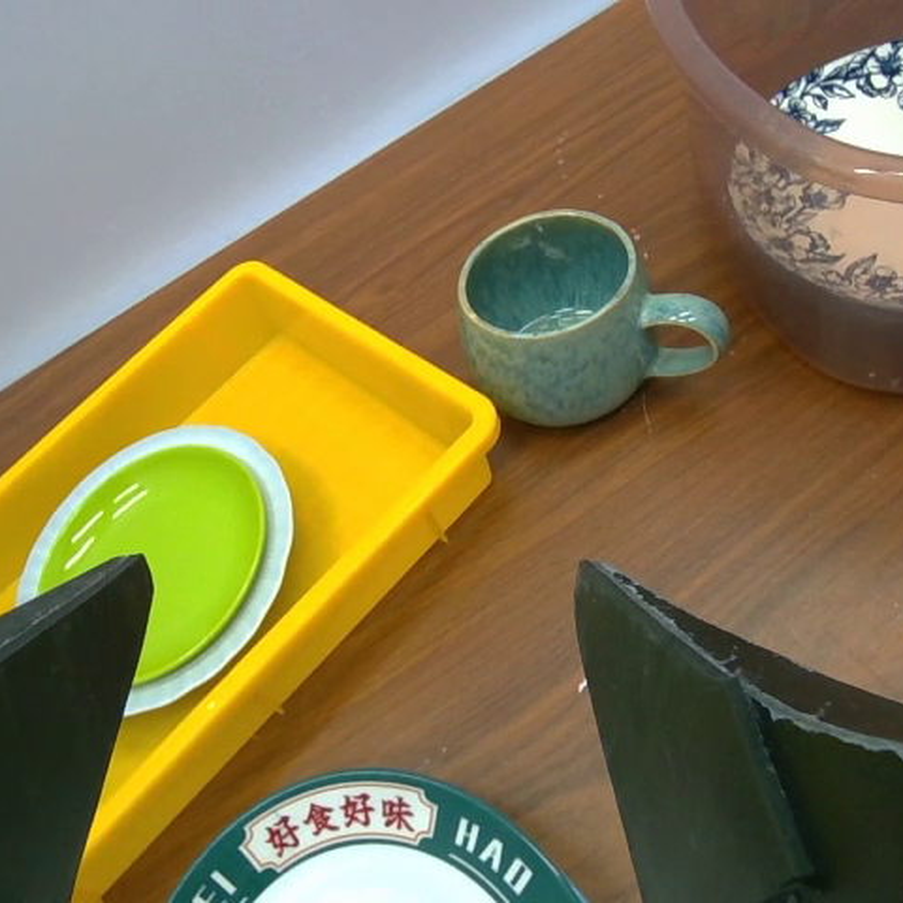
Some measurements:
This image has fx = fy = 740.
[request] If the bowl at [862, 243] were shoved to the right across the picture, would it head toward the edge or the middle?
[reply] The edge
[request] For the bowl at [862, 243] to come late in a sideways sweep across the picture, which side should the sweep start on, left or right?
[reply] Left
